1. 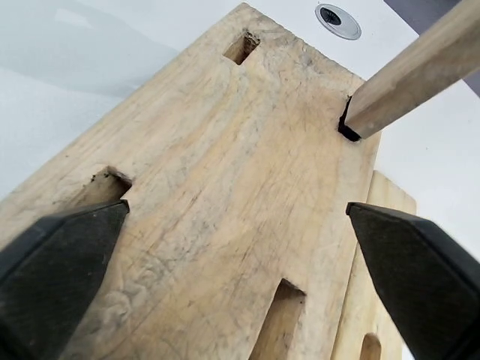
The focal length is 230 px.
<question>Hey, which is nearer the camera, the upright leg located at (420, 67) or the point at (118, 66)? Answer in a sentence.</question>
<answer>For the upright leg located at (420, 67) versus the point at (118, 66), closer to the camera is the upright leg located at (420, 67).</answer>
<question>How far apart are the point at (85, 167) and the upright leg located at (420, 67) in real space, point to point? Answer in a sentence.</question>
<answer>The actual distance between the point at (85, 167) and the upright leg located at (420, 67) is close to 5.9 inches.</answer>
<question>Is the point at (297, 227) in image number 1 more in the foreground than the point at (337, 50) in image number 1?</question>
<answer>Yes</answer>
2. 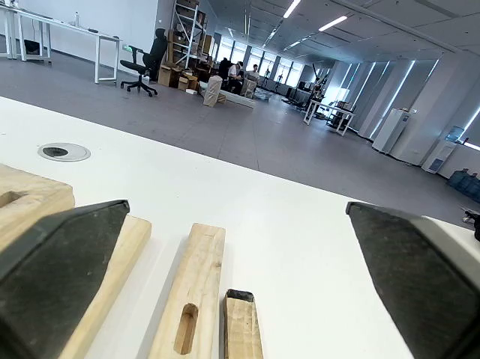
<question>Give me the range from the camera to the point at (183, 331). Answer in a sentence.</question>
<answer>The depth at the point at (183, 331) is 5.6 inches.</answer>
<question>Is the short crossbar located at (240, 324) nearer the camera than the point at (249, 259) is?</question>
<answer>Yes</answer>
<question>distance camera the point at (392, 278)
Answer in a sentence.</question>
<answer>The depth at the point at (392, 278) is 2.7 inches.</answer>
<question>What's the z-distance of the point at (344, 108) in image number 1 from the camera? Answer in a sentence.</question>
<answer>By my estimate, the point at (344, 108) in image number 1 is 5.9 inches from the camera.</answer>
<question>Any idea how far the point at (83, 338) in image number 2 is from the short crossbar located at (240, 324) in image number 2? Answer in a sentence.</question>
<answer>Between the point at (83, 338) in image number 2 and the short crossbar located at (240, 324) in image number 2, the distance is 3.7 inches.</answer>
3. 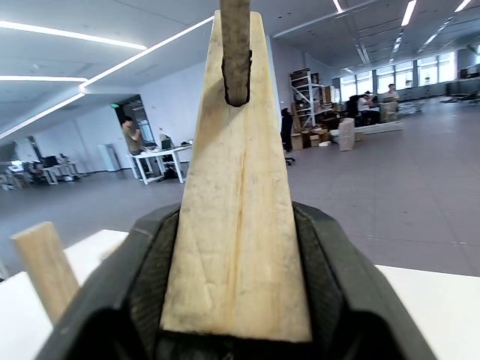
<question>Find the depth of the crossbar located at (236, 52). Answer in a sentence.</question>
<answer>The range from the camera to the crossbar located at (236, 52) is 3.5 inches.</answer>
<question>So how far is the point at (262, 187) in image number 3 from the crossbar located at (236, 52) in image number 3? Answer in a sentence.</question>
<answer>The actual distance between the point at (262, 187) in image number 3 and the crossbar located at (236, 52) in image number 3 is close to 2.1 inches.</answer>
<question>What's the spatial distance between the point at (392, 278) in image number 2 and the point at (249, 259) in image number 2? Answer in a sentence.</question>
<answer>The segment joining the point at (392, 278) in image number 2 and the point at (249, 259) in image number 2 has a length of 6.9 inches.</answer>
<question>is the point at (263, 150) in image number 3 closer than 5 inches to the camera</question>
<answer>Yes</answer>
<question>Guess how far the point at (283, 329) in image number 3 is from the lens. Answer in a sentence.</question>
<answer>From the lens, the point at (283, 329) in image number 3 is about 2.5 inches away.</answer>
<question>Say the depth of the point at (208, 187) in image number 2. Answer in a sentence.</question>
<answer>The estimated depth of the point at (208, 187) in image number 2 from the camera is 13.5 inches.</answer>
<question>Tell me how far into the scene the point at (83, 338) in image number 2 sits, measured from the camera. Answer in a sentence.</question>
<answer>Measured from the camera, the point at (83, 338) in image number 2 is 4.9 inches away.</answer>
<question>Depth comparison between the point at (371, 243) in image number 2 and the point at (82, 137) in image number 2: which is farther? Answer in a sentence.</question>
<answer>Depth comparison of the point at (371, 243) in image number 2 and the point at (82, 137) in image number 2: the farther is the point at (82, 137) in image number 2.</answer>
